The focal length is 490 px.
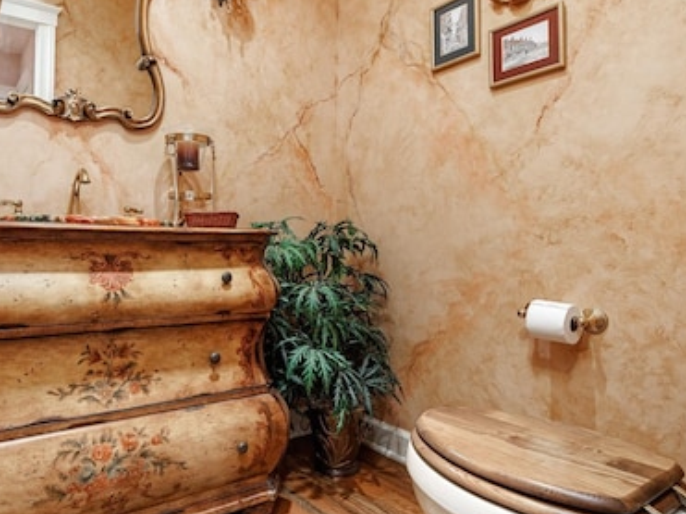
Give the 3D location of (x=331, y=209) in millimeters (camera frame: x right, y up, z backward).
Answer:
(-74, 237, -2430)

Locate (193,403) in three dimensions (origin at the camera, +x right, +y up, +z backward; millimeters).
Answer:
(-458, -441, -1415)

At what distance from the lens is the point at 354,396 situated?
174 cm

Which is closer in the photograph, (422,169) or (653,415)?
(653,415)

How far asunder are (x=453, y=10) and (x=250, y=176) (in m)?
1.04

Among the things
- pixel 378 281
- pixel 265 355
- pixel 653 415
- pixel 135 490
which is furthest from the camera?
pixel 378 281

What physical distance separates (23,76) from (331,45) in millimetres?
1458

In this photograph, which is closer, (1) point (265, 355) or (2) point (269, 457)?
(2) point (269, 457)

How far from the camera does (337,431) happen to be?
1.91 m

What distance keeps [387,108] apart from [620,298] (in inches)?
46.1

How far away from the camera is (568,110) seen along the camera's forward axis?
1.64 m

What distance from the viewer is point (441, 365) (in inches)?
78.9

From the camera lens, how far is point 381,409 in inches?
88.7

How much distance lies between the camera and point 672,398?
4.81 ft

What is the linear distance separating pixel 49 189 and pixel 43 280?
62 cm

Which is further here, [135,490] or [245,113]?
[245,113]

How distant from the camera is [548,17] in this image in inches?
65.6

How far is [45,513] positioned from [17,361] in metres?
0.38

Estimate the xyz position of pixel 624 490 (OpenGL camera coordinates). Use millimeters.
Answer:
(458, -391, -912)

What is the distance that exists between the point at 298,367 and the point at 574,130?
1185 mm

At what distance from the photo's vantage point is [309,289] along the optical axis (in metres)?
1.79

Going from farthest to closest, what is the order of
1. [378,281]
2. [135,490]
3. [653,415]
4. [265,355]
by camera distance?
[378,281] → [265,355] → [653,415] → [135,490]

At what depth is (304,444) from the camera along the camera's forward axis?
2.24 metres
